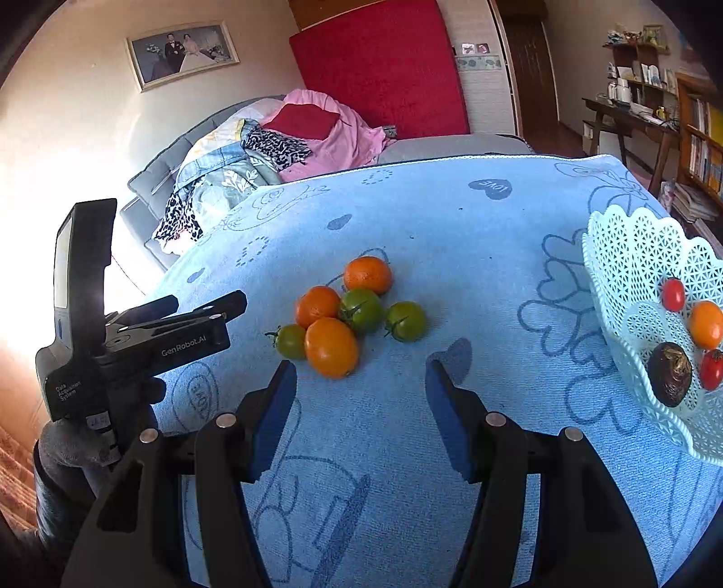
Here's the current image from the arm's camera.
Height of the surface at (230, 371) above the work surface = 0 inches.
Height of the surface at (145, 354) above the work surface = 4 inches.
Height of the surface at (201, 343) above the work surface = 3 inches.
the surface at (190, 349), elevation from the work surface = 3 inches.
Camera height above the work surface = 6 inches.
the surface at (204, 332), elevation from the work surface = 3 inches.
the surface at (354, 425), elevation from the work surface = 0 inches.
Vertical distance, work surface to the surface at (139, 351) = 4 inches.
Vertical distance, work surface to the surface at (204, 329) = 3 inches.
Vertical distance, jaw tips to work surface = 2 inches.
